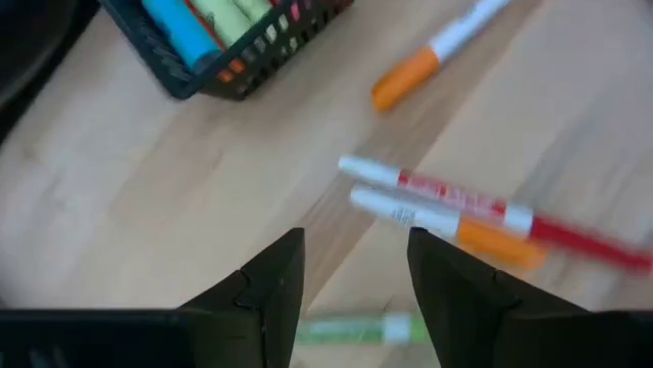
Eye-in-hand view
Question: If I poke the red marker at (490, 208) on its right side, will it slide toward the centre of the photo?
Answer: yes

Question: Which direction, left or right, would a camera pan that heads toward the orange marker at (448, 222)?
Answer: right

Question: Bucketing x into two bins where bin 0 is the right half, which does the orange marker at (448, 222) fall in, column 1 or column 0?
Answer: column 0

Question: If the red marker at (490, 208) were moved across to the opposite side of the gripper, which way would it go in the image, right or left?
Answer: left

